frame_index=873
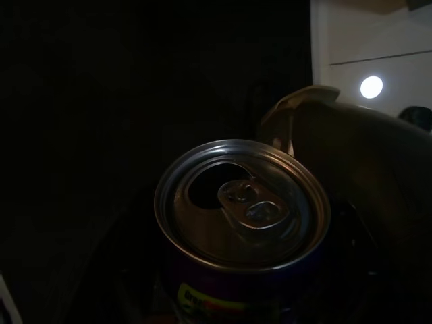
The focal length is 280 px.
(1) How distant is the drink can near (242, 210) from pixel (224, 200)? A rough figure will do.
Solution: Around 7 millimetres.
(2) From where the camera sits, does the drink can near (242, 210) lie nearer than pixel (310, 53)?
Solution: Yep.
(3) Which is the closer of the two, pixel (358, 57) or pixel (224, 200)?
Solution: The nearer one is pixel (224, 200).
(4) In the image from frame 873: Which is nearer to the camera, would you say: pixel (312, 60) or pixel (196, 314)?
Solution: Pixel (196, 314) is in front.
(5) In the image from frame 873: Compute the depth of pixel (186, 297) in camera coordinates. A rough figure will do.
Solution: I'd say 69 millimetres.
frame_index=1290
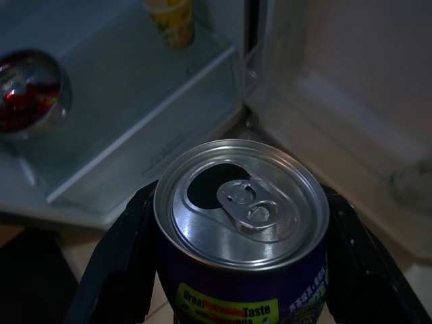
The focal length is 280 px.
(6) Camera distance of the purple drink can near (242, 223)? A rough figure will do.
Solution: 74 millimetres.
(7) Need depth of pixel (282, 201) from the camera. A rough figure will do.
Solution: Looks like 81 millimetres.
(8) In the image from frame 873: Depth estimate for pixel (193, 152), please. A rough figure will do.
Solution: Maybe 93 millimetres.
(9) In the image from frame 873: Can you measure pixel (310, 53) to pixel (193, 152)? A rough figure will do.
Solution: I get 499 millimetres.
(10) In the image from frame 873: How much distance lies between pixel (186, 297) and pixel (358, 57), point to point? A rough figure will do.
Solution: Straight line: 590 millimetres.
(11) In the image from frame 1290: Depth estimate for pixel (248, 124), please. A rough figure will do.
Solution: It's about 733 millimetres away.
